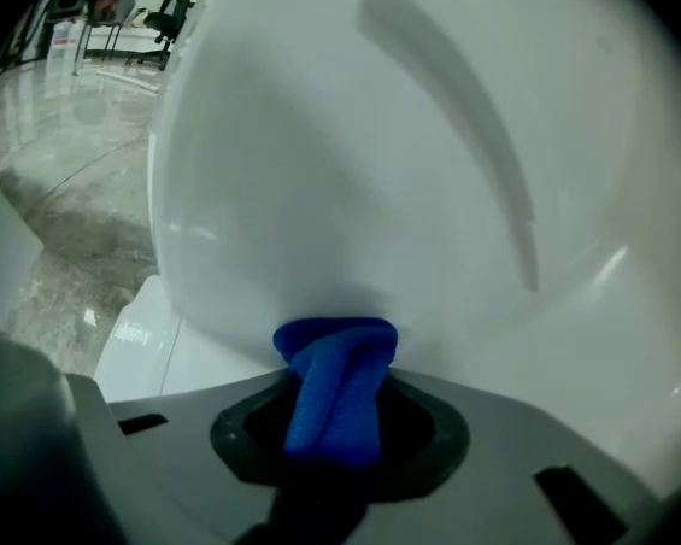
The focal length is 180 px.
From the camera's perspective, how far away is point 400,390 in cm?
7.1

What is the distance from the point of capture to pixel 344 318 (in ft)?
0.290

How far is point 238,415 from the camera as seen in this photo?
48 mm

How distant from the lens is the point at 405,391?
6.9cm

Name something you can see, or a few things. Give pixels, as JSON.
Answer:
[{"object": "cabinet", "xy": [432, 156]}]
